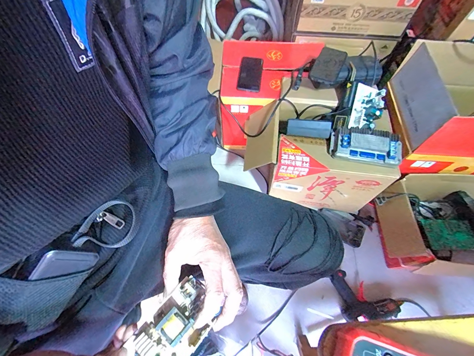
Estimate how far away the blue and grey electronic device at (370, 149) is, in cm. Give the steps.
Opposite edges: (330, 140), (401, 151)
True size ≈ 19.3 cm
Size in the image = sqrt((401 - 330)^2 + (151 - 140)^2) = 72 px
Focal length ≈ 240 px
Depth = focal length * true size / size in the image = 240 * 19.3 / 72 = 64.3 cm
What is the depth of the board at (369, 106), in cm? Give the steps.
Opposite edges: (370, 86), (359, 128)
True size ≈ 12.2 cm
Size in the image = sqrt((370 - 359)^2 + (128 - 86)^2) = 43 px
Depth = focal length * true size / size in the image = 240 * 12.2 / 43 = 68.1 cm
